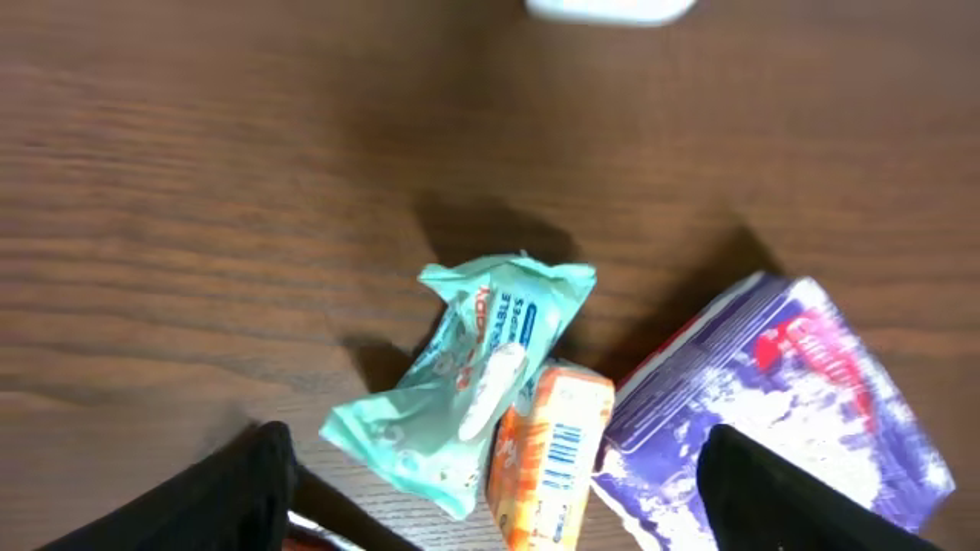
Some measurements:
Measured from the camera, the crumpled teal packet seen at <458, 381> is 19 centimeters away.
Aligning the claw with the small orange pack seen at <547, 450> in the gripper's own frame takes 2 centimeters to the right and 7 centimeters down.
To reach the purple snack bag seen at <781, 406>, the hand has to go right.
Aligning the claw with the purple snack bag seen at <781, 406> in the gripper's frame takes 11 centimeters to the right and 6 centimeters down.
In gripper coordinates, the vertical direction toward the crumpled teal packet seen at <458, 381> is down.
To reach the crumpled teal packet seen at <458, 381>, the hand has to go left.
